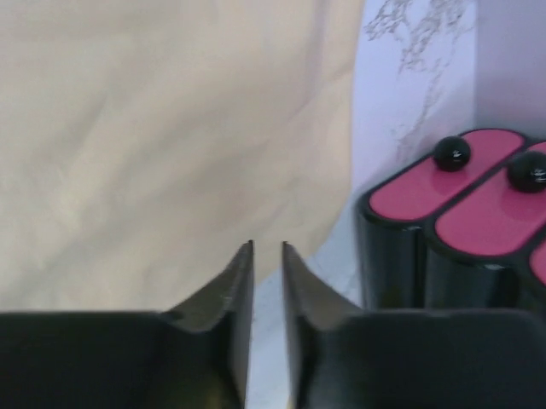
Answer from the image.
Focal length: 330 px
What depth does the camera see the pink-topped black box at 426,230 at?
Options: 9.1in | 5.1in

9.1in

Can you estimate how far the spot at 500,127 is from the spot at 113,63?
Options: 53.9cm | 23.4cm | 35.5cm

35.5cm

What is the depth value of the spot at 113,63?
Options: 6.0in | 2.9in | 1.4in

6.0in

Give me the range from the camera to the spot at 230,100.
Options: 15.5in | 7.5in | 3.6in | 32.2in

7.5in

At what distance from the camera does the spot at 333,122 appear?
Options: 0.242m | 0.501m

0.242m

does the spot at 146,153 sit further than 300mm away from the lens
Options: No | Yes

No

